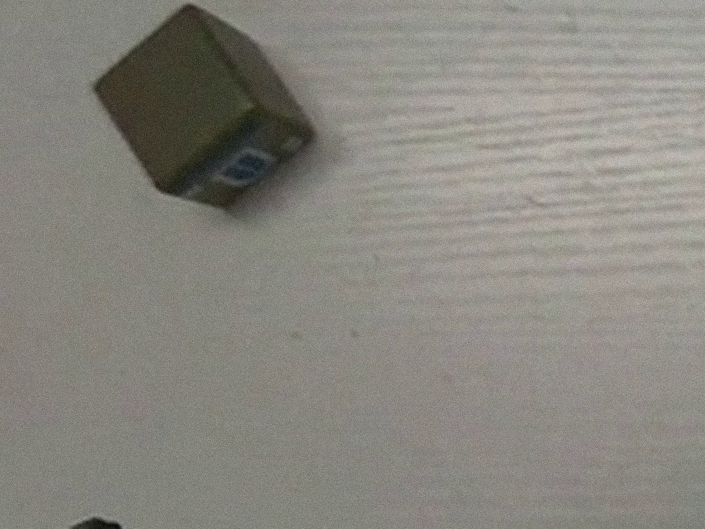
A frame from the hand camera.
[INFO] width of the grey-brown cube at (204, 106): 3.6 cm
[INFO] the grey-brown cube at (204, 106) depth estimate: 23.8 cm
